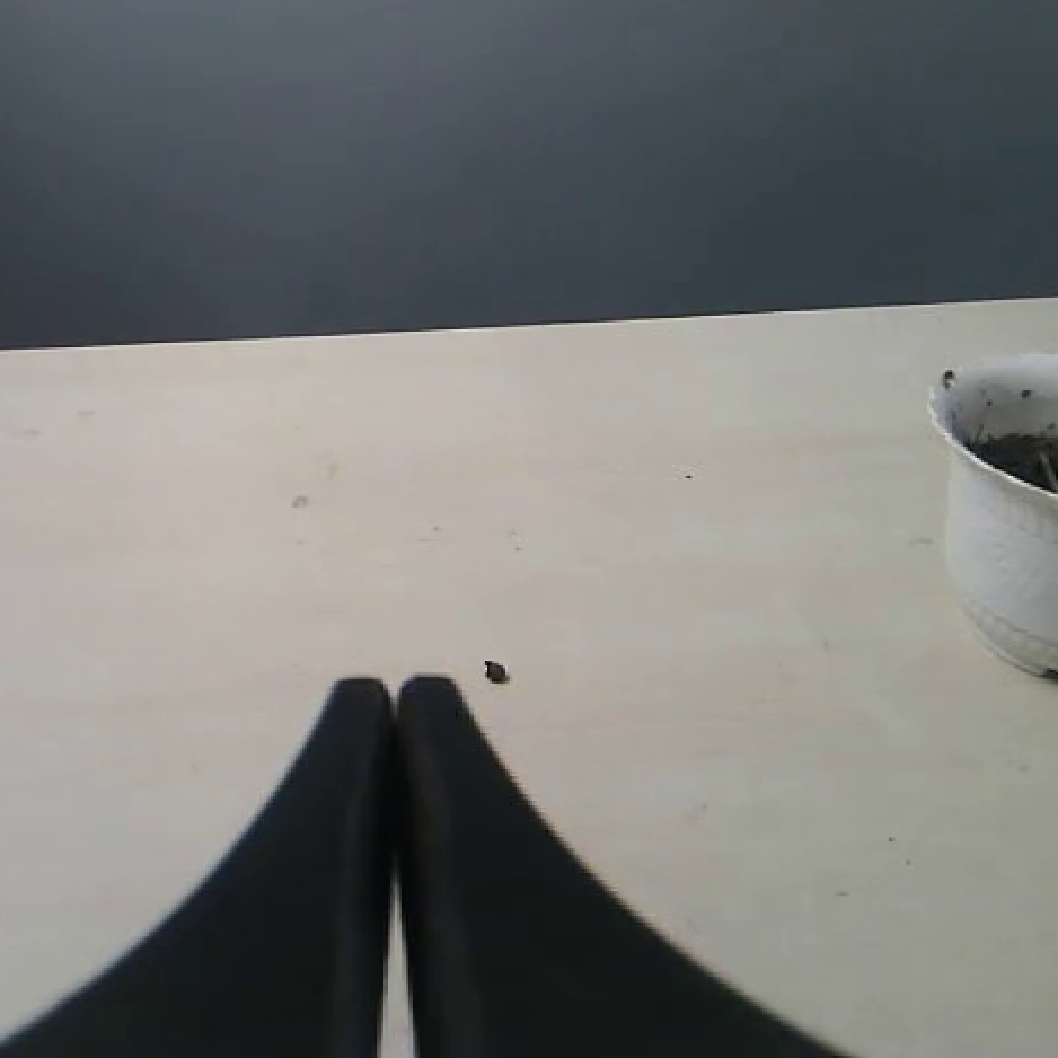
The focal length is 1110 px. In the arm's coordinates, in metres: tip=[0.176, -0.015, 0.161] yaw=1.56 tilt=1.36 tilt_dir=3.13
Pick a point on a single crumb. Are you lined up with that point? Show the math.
Single crumb: at (497, 673)
Spot straight below the gripper: below the image
Gap right in the image: about 0.043 m
Gap up in the image: about 0.231 m
Image right, in the arm's axes = (cos(yaw), sin(yaw)) = (cos(1.56), sin(1.56)) = (0.011, 1.000)
Image up, in the arm's axes = (-sin(yaw), cos(yaw)) = (-1.000, 0.011)
Move = gap right * image right + gap up * image up = 0.043 * (0.011, 1.000) + 0.231 * (-1.000, 0.011) = (-0.231, 0.046) m
Goal = tip + move = (0.176, -0.015) + (-0.231, 0.046) = (-0.055, 0.031) m
Length of the move = sqrt((-0.231)^2 + 0.046^2) = 0.236 m
Lined up (within 0.02 m)? 0.236 >= 0.02, so no
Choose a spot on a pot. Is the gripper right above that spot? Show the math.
Pot: at (1020, 567)
Spot straight below the gripper: below the image
Gap right in the image: about 0.225 m
Gap up in the image: about 0.232 m
Image right, in the arm's axes = (cos(yaw), sin(yaw)) = (cos(1.56), sin(1.56)) = (0.011, 1.000)
Image up, in the arm's axes = (-sin(yaw), cos(yaw)) = (-1.000, 0.011)
Move = gap right * image right + gap up * image up = 0.225 * (0.011, 1.000) + 0.232 * (-1.000, 0.011) = (-0.230, 0.228) m
Goal = tip + move = (0.176, -0.015) + (-0.230, 0.228) = (-0.054, 0.213) m
Length of the move = sqrt((-0.230)^2 + 0.228^2) = 0.324 m
Lined up (within 0.02 m)? 0.324 >= 0.02, so no
